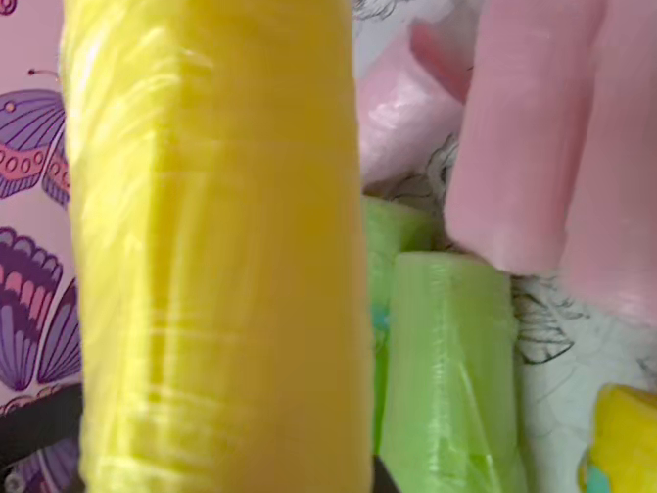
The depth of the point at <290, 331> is 0.08 m.
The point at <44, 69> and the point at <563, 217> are 0.52 m apart.
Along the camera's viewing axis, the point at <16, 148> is 0.60 m out.
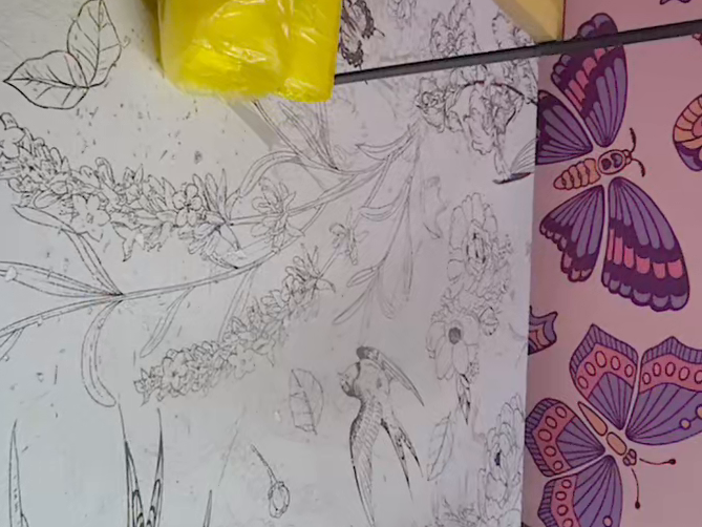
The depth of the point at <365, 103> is 0.53 m.
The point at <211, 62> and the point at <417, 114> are 0.27 m apart.
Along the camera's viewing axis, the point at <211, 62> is 0.34 m out.
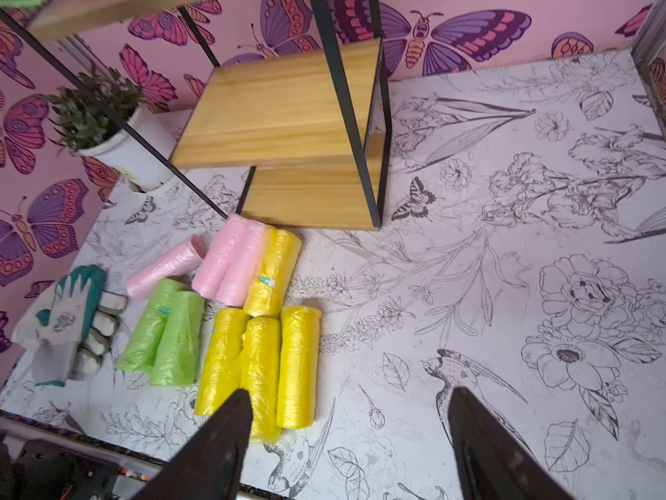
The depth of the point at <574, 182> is 0.41 m.
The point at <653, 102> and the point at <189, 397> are 0.86 m apart.
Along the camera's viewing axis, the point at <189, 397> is 0.45 m out.
